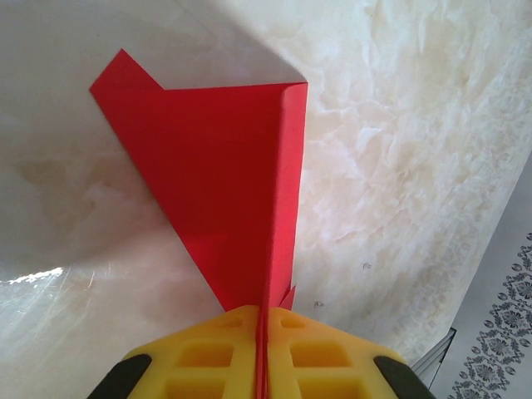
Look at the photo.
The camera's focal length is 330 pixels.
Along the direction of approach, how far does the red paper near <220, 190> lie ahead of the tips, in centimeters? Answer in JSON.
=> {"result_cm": 3.8}
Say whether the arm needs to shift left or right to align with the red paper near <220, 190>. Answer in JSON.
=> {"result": "left"}
